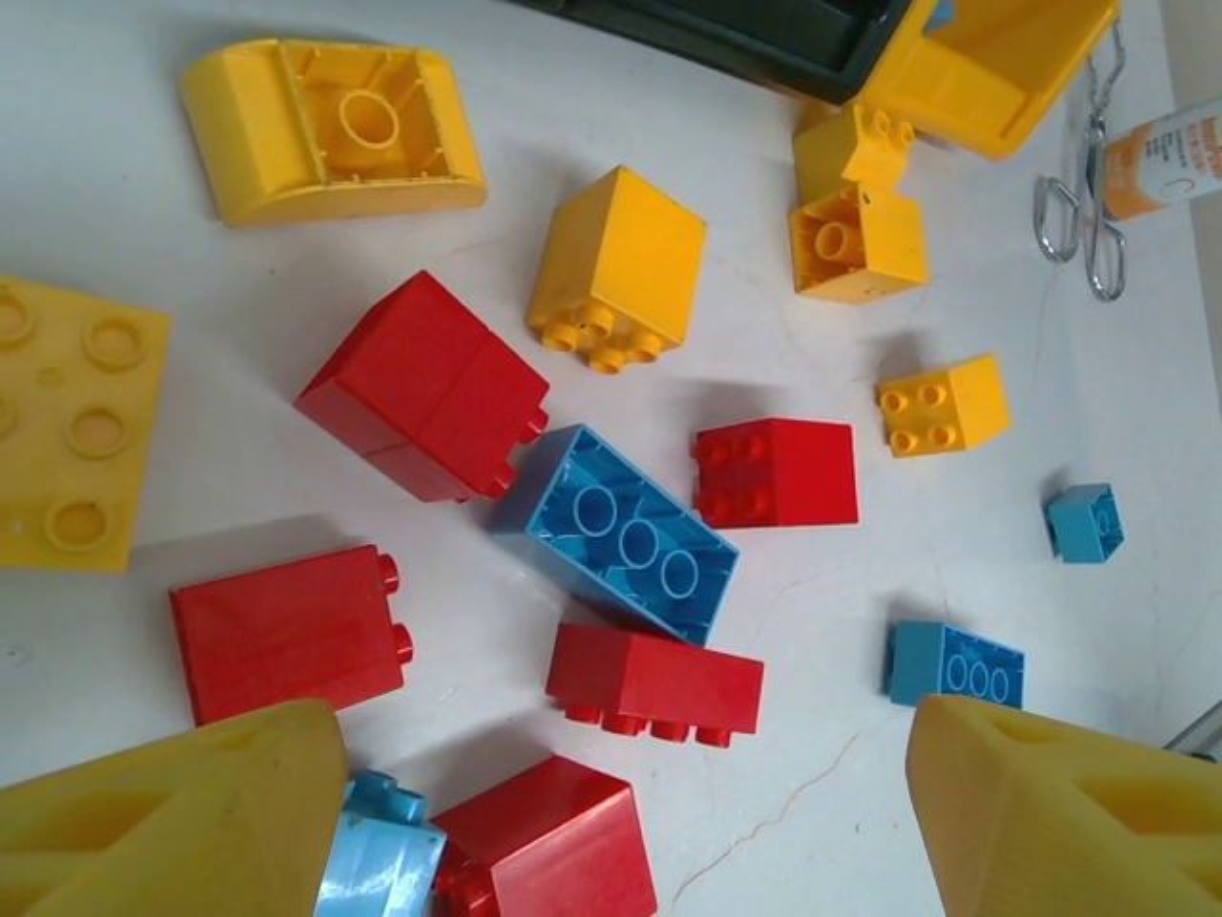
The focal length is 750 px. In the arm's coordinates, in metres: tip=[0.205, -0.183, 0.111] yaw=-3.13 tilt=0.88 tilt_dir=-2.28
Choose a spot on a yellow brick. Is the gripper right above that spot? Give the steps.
Yellow brick: at (83, 358)
Where the gripper would land: (380, 678)
Offset right in the image: about -0.057 m
Offset up in the image: about 0.058 m
Image right, in the arm's axes = (cos(yaw), sin(yaw)) = (cos(-3.13), sin(-3.13)) = (-1.000, -0.012)
Image up, in the arm's axes = (-sin(yaw), cos(yaw)) = (0.012, -1.000)
Move = offset right * image right + offset up * image up = -0.057 * (-1.000, -0.012) + 0.058 * (0.012, -1.000) = (0.058, -0.057) m
Target = tip + move = (0.205, -0.183) + (0.058, -0.057) = (0.263, -0.240) m
Length of the move = sqrt(0.058^2 + (-0.057)^2) = 0.081 m
Lined up (within 0.02 m)? 0.081 >= 0.02, so no
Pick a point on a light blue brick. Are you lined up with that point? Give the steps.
Light blue brick: at (1083, 516)
Where the gripper would land: (380, 678)
Offset right in the image: about 0.346 m
Offset up in the image: about 0.050 m
Image right, in the arm's axes = (cos(yaw), sin(yaw)) = (cos(-3.13), sin(-3.13)) = (-1.000, -0.012)
Image up, in the arm's axes = (-sin(yaw), cos(yaw)) = (0.012, -1.000)
Move = offset right * image right + offset up * image up = 0.346 * (-1.000, -0.012) + 0.050 * (0.012, -1.000) = (-0.345, -0.054) m
Target = tip + move = (0.205, -0.183) + (-0.345, -0.054) = (-0.140, -0.237) m
Length of the move = sqrt((-0.345)^2 + (-0.054)^2) = 0.349 m
Lined up (within 0.02 m)? 0.349 >= 0.02, so no
